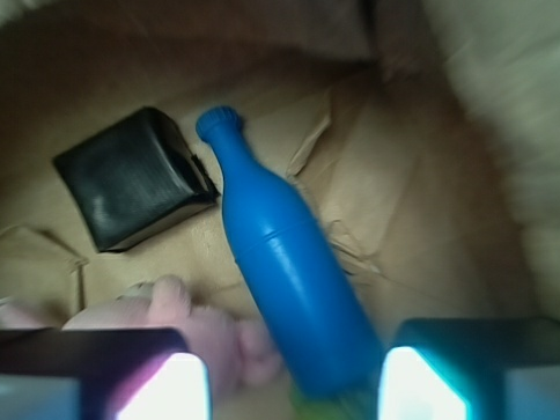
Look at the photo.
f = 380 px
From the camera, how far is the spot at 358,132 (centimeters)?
15.3 cm
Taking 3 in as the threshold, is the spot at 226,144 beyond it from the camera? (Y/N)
Y
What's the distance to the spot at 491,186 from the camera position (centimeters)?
14.9 cm
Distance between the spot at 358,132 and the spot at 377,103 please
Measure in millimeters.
14 mm
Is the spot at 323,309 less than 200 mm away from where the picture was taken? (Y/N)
Y
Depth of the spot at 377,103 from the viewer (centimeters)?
15.4 cm
